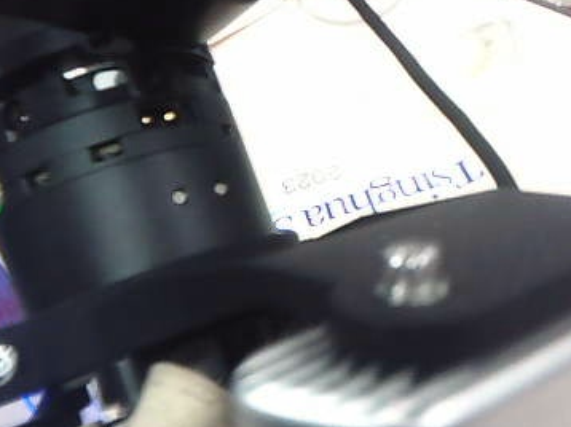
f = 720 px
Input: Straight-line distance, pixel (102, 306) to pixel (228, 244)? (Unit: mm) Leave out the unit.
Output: 31
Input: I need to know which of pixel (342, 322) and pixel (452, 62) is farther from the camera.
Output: pixel (452, 62)
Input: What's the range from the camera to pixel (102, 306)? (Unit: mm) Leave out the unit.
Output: 112
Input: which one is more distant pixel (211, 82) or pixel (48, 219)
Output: pixel (211, 82)
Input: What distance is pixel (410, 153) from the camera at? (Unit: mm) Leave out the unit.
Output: 480
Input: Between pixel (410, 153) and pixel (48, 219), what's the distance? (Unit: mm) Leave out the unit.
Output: 375
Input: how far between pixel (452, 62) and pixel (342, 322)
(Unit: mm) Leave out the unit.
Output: 528
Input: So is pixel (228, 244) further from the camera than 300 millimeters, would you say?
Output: no
